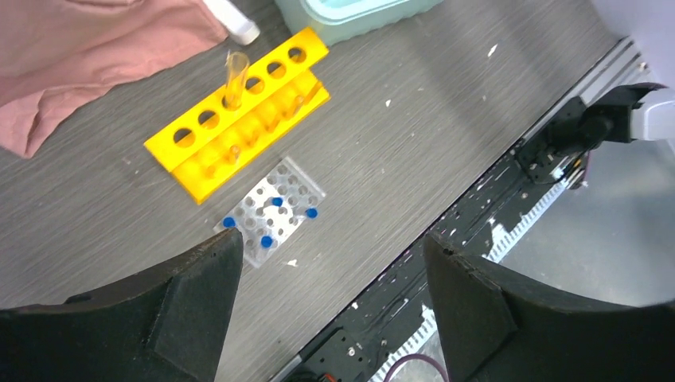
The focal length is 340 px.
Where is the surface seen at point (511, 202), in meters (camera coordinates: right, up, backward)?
(0.300, -0.016, -0.589)

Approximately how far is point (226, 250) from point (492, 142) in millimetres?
564

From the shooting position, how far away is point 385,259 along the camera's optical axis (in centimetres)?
51.6

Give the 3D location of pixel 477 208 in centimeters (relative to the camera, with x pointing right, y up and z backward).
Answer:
(23.4, -2.6, -57.0)

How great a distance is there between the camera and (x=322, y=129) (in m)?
0.50

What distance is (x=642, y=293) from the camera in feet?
2.20

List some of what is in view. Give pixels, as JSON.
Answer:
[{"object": "rack", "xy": [239, 118]}]

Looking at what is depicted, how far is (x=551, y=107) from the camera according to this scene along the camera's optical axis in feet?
2.08

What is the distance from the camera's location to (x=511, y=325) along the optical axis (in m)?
0.07

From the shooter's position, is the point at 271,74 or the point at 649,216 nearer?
the point at 271,74

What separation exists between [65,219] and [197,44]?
0.876 feet

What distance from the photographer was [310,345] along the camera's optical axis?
1.555 feet

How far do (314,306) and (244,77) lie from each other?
312 millimetres

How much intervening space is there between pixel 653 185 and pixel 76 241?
100.7cm

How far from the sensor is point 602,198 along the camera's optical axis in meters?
0.66

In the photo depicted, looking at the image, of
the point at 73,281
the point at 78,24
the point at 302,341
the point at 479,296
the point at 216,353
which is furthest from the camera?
the point at 302,341

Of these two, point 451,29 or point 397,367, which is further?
point 451,29

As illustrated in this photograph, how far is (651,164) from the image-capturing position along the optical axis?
704mm
